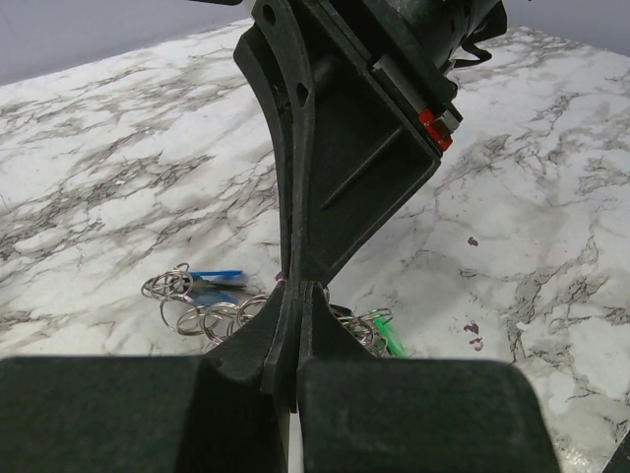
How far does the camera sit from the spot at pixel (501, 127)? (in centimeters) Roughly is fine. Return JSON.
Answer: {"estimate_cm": 41}
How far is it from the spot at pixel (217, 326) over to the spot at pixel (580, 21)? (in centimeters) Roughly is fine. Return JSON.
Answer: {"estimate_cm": 68}
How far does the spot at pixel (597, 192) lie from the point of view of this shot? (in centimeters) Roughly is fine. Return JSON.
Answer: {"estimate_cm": 34}
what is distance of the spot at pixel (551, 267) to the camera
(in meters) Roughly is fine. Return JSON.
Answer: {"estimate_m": 0.29}
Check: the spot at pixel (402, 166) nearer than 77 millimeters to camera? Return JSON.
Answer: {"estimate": false}
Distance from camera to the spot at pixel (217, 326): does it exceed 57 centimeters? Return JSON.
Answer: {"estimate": false}
